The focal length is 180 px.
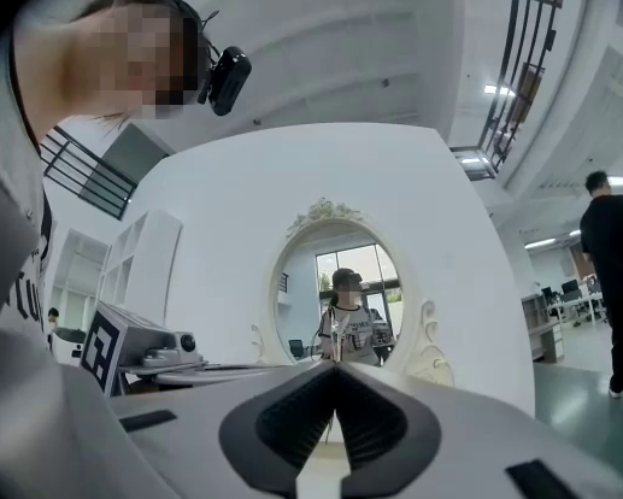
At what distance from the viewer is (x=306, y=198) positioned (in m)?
0.81

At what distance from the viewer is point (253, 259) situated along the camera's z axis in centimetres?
78.8

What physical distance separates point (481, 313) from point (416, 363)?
26.0 centimetres

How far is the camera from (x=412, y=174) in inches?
26.47

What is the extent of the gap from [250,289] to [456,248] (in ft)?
2.60

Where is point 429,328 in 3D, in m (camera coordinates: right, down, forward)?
(0.323, 0.217, 0.408)

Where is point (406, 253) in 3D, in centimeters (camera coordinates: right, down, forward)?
(31.5, 1.0, 55.3)

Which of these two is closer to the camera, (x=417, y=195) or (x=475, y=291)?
(x=475, y=291)

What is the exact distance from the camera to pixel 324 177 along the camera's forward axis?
83.0cm

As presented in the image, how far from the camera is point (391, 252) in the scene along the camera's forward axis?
1.737 ft

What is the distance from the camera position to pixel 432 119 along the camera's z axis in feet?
9.99

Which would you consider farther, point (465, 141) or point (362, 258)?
point (465, 141)

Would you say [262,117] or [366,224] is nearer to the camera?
[366,224]

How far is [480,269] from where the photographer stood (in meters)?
0.44

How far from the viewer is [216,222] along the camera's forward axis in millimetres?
1006

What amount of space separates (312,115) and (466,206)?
4245 millimetres

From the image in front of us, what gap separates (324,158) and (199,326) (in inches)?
40.03
